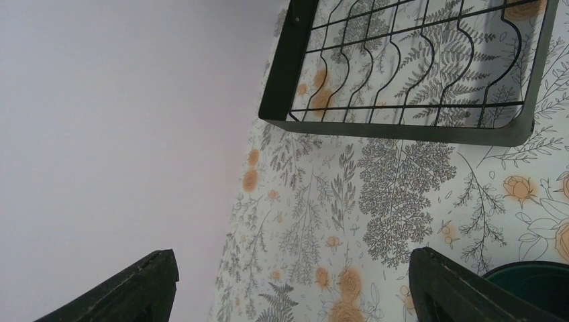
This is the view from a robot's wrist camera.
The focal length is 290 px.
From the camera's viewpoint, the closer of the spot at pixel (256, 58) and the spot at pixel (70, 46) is the spot at pixel (70, 46).
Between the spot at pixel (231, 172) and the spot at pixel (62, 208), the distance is 24 cm.
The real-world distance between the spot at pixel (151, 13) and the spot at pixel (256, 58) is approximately 19 cm.
